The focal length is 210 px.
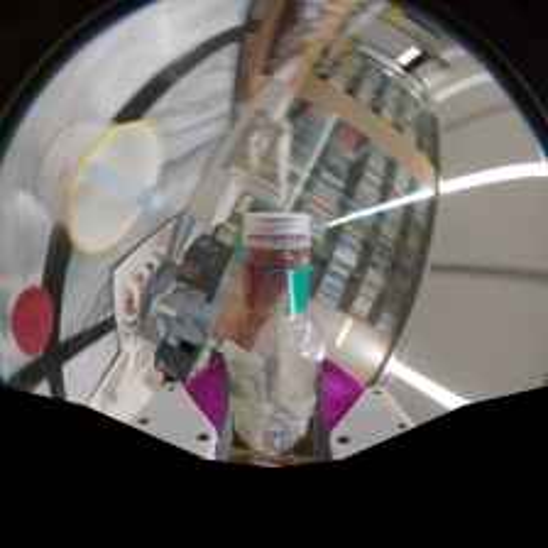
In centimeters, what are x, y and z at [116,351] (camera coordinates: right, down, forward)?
(-39.5, 19.4, 39.5)

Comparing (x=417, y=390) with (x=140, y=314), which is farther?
(x=417, y=390)

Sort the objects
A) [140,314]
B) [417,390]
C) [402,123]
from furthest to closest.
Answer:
[402,123] → [417,390] → [140,314]

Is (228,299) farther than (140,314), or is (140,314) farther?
(228,299)

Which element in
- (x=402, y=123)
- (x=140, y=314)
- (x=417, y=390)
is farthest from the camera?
(x=402, y=123)

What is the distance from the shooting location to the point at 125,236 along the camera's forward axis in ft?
0.966

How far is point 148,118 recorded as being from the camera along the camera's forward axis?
0.590ft

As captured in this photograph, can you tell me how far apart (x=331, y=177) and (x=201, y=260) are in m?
2.176

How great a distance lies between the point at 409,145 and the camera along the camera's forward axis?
7.905ft

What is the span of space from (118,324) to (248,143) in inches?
22.51

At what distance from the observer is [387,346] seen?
248.5cm

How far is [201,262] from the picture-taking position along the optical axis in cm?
42.0

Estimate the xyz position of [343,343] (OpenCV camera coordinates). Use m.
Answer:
(0.814, 0.824, 2.326)

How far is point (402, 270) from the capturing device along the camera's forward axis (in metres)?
2.435

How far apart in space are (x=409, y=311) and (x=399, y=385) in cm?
103.6

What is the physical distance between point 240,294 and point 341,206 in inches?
56.05

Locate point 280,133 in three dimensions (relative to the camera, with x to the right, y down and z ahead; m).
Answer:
(0.017, -0.412, 0.532)

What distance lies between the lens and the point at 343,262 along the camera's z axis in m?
2.249

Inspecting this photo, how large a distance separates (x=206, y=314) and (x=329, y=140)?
2502 millimetres

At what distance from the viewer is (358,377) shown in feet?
7.969

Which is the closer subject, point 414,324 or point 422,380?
point 422,380

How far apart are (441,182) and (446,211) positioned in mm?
642

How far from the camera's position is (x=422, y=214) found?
249.7 centimetres
